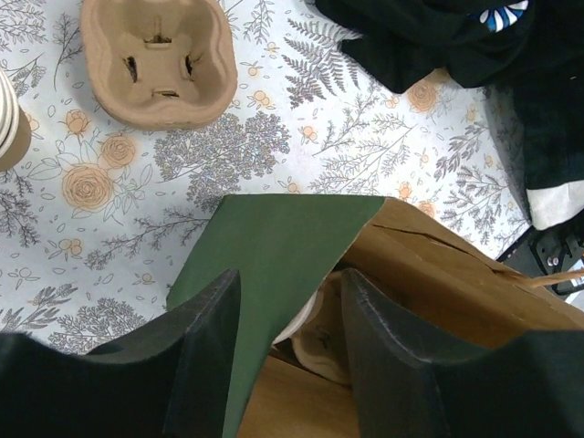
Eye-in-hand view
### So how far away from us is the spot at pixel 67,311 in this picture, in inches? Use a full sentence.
The range from the camera to the spot at pixel 67,311 is 13.2 inches.

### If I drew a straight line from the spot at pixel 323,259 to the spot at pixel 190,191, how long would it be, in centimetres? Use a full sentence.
The Euclidean distance from the spot at pixel 323,259 to the spot at pixel 190,191 measures 26.1 centimetres.

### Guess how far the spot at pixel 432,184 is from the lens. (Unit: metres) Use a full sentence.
The distance between the lens and the spot at pixel 432,184 is 0.464 metres.

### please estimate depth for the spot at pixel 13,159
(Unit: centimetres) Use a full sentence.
The distance between the lens and the spot at pixel 13,159 is 29.0 centimetres.

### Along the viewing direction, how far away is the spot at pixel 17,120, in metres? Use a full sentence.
The spot at pixel 17,120 appears at a camera distance of 0.241 metres.

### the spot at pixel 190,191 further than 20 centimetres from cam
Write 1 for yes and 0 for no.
1

